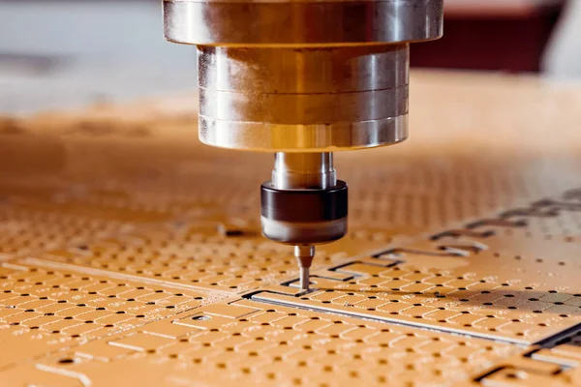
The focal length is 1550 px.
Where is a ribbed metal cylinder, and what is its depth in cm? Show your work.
Position in the image: (302, 97)
Edges: (199, 99), (407, 95)
Size in the image = sqrt((407 - 199)**2 + (99 - 95)**2) = 208 px
Physical size ~ 7.1 cm
Depth = focal length * physical size / size in the image = 1550 * 7.1 / 208 = 52.9 cm
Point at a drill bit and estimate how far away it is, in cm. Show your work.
Position in the image: (304, 263)
Edges: (304, 245), (305, 290)
Size in the image = sqrt((305 - 304)**2 + (290 - 245)**2) = 45 px
Physical size ~ 1.7 cm
Depth = focal length * physical size / size in the image = 1550 * 1.7 / 45 = 58.6 cm
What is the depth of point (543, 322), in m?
0.55
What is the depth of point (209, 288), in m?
0.60
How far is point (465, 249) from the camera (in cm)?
66.6
